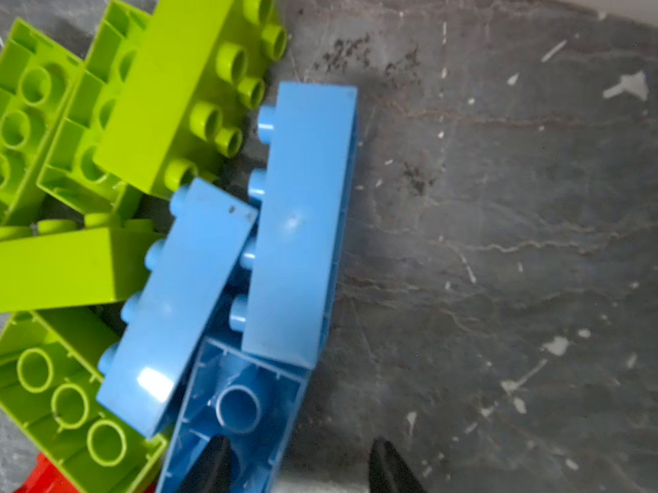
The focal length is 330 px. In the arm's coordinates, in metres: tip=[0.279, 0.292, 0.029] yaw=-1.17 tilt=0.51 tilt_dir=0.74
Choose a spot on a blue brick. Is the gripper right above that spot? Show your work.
Blue brick: at (192, 262)
Where the gripper would land: (311, 421)
Gap right in the image ≈ -0.026 m
Gap up in the image ≈ 0.050 m
Image right, in the arm's axes = (cos(yaw), sin(yaw)) = (cos(-1.17), sin(-1.17)) = (0.390, -0.921)
Image up, in the arm's axes = (-sin(yaw), cos(yaw)) = (0.921, 0.390)
Move = gap right × image right + gap up × image up = -0.026 × (0.390, -0.921) + 0.050 × (0.921, 0.390) = (0.036, 0.043) m
New position = tip + move = (0.279, 0.292) + (0.036, 0.043) = (0.315, 0.335) m
Length of the move = √(0.036² + 0.043²) = 0.056 m
Lined up (within 0.02 m)? 0.056 ≥ 0.02, so no
